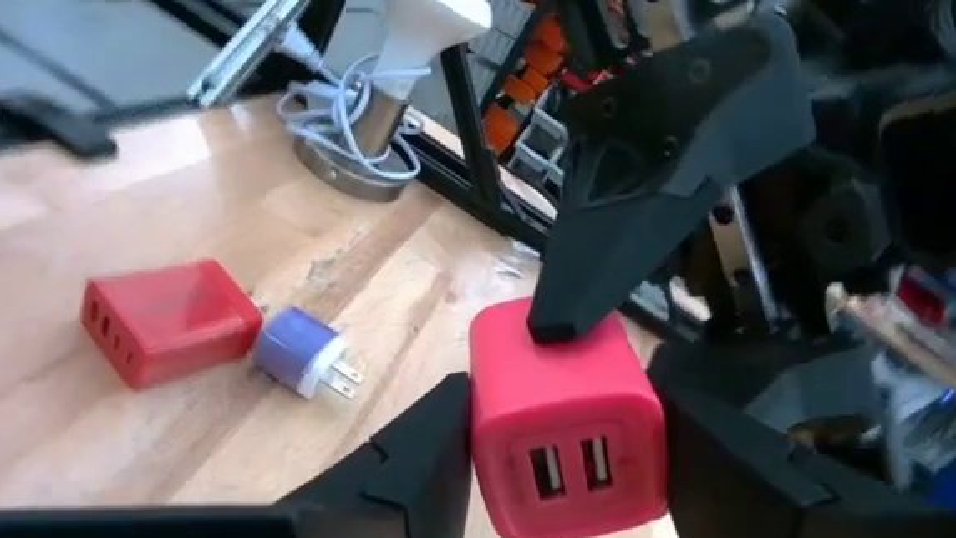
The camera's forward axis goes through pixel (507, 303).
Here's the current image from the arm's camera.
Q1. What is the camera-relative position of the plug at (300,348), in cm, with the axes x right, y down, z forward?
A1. -9.7, 2.0, 24.9

